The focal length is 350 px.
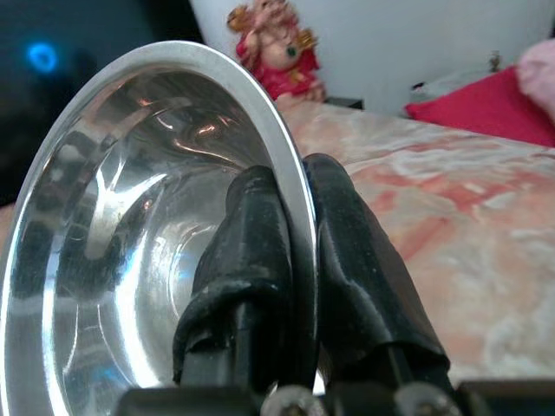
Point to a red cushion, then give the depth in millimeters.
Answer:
(486, 107), 819 millimeters

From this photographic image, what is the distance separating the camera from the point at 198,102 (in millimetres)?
113

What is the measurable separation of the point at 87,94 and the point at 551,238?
32.5 centimetres

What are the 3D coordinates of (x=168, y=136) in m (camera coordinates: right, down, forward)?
(-0.041, -0.026, 0.132)

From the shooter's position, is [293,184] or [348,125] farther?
[348,125]

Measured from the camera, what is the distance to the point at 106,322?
5.64 inches

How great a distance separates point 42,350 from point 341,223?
144 mm

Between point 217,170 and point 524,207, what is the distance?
0.300 meters

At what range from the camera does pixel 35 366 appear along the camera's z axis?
0.459 ft

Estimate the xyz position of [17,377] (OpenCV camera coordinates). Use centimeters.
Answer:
(-10.2, 6.8, 13.8)

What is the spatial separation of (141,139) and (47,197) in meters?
0.053

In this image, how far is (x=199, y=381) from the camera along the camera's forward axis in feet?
0.209

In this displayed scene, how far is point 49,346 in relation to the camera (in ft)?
0.467

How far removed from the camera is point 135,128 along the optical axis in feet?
0.441

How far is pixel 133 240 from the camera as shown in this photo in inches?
5.88

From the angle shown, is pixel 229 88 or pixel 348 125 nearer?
pixel 229 88

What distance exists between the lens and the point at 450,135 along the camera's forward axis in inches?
18.31

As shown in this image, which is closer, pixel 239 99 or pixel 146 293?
pixel 239 99
